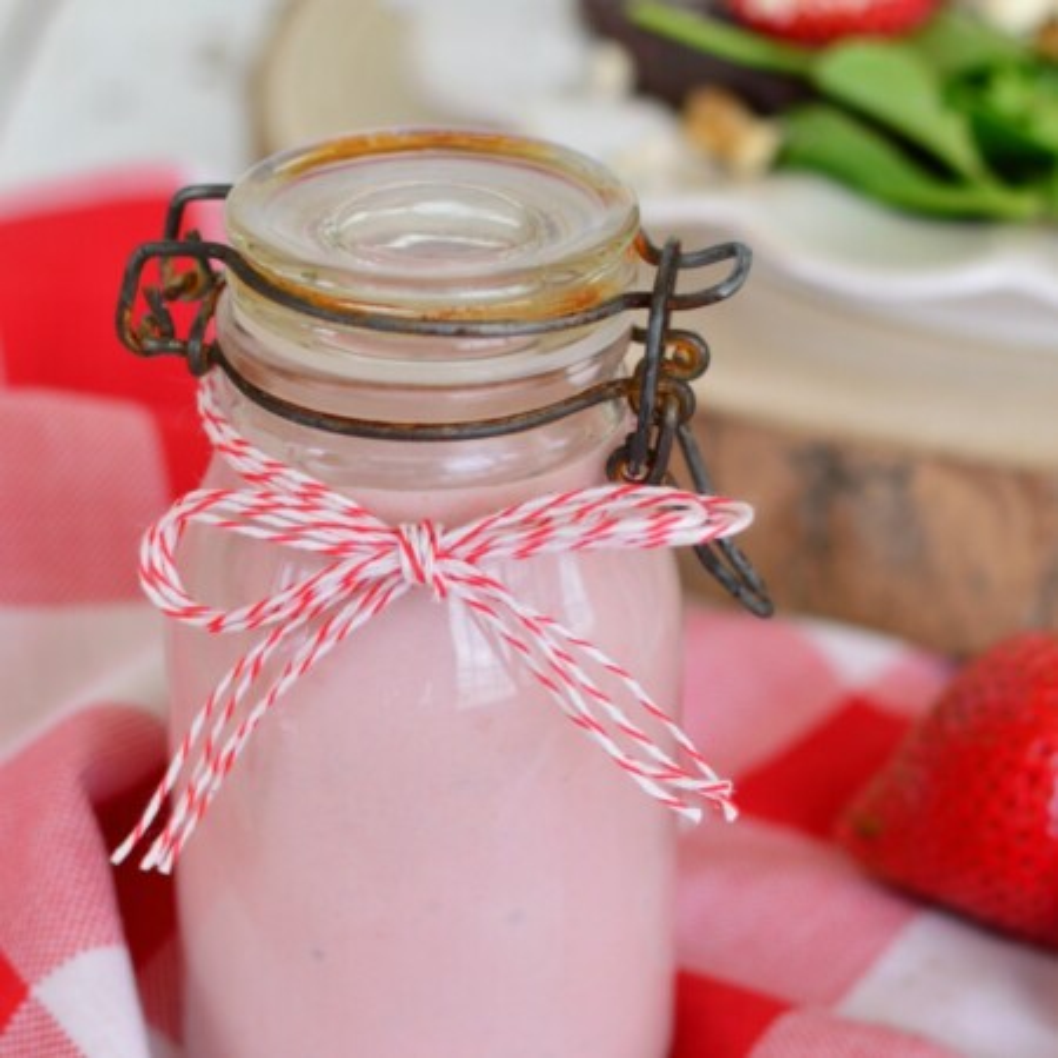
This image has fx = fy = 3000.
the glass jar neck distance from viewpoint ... 332 millimeters.
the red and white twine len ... 66 millimeters.
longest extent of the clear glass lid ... 47 millimeters.
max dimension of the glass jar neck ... 45 millimeters.
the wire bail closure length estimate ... 67 millimeters.
